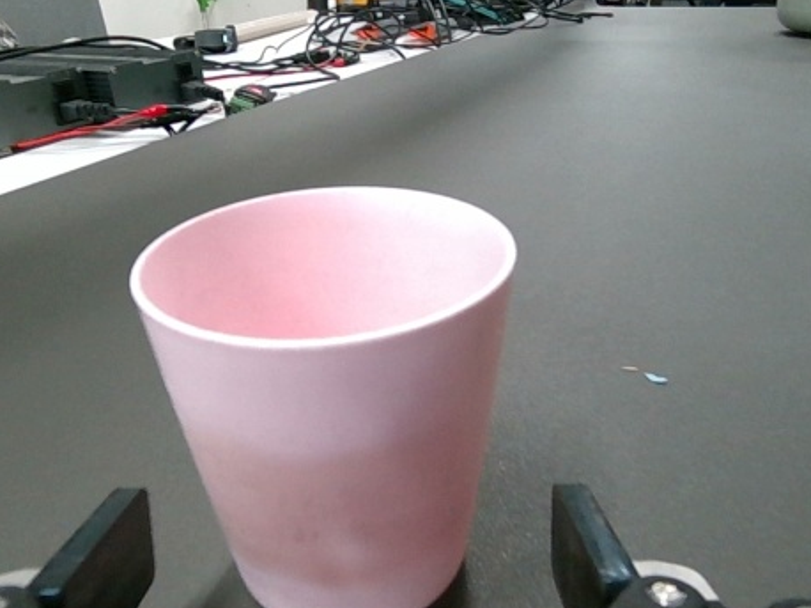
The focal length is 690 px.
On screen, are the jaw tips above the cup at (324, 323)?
No.
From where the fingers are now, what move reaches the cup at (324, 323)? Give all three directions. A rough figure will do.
Head 9 millimetres to the left, 48 millimetres up and 19 millimetres forward.
